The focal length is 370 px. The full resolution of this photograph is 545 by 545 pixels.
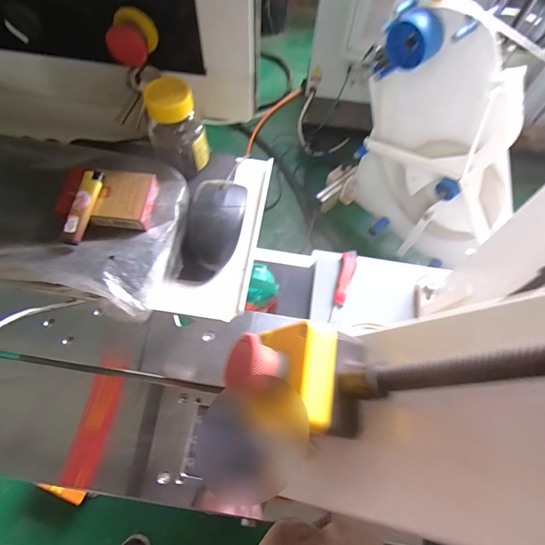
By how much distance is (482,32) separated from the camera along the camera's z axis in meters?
0.942

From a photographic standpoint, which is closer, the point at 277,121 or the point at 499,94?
the point at 499,94

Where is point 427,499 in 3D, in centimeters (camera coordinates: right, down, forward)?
(8.0, 11.7, 19.2)

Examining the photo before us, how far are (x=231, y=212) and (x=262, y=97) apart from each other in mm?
1914

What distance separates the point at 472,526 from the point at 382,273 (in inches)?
31.51

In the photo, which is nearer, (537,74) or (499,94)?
(499,94)

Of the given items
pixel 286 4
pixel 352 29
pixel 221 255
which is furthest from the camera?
pixel 286 4

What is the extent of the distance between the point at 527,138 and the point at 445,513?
217.4 cm

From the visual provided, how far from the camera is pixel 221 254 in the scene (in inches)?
15.81

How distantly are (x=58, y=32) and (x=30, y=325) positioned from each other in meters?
0.361

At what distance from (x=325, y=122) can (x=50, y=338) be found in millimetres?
1559

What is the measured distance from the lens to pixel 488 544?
0.162 m

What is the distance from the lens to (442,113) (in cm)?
117.5

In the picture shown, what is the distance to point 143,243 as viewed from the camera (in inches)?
15.09

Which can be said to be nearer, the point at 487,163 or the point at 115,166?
the point at 115,166

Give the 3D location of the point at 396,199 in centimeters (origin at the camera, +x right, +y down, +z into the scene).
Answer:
(49.8, -29.3, 150.3)

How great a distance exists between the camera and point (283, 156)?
1.851 metres

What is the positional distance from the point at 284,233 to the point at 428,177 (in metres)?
0.637

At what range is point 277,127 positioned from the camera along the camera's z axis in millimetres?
1882

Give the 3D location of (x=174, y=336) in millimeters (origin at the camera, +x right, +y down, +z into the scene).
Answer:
(-135, 88, 513)

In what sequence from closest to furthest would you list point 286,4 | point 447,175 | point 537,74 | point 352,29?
point 447,175 < point 352,29 < point 537,74 < point 286,4

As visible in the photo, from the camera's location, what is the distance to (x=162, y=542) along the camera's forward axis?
1122 mm

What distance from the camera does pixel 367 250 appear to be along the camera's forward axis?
66.02 inches
